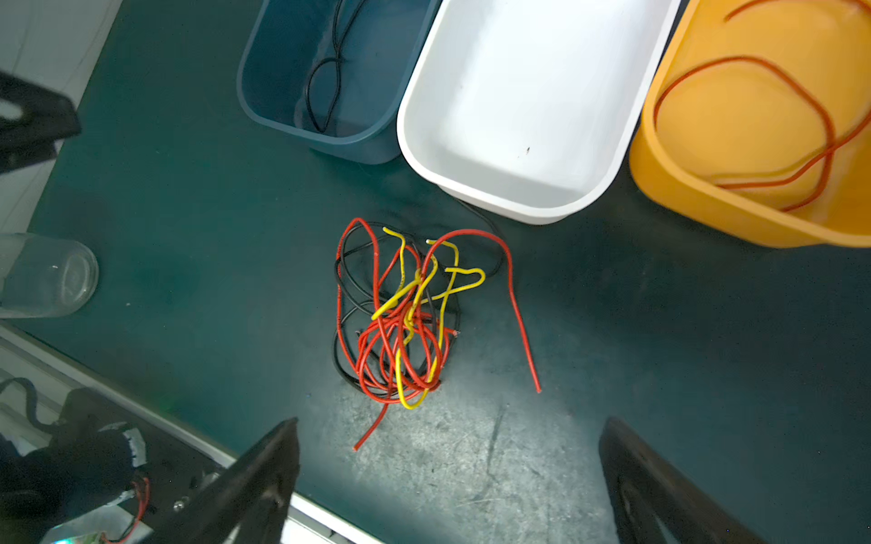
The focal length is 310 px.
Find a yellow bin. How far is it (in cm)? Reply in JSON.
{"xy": [739, 134], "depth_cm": 24.3}
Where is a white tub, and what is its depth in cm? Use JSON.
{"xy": [533, 74], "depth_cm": 28.5}
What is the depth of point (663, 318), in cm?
23.7
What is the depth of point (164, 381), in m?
0.323
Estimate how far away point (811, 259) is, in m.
0.223
